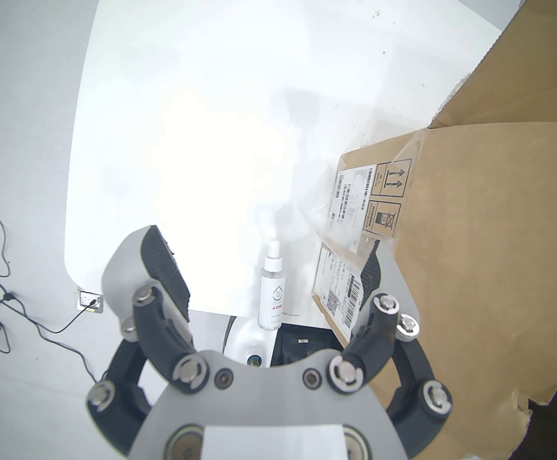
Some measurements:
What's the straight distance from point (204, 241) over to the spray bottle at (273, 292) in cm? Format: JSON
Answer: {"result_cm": 12.8}
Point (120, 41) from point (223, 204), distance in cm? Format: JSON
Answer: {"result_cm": 25.0}
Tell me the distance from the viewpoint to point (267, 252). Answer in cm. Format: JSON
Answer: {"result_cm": 31.4}
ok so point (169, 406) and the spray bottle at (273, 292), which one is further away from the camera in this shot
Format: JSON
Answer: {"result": "spray bottle at (273, 292)"}
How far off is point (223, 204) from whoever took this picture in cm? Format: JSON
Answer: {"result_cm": 30.8}
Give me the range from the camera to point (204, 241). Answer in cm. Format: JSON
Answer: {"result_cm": 31.7}
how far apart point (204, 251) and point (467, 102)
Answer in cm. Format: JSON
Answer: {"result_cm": 34.4}
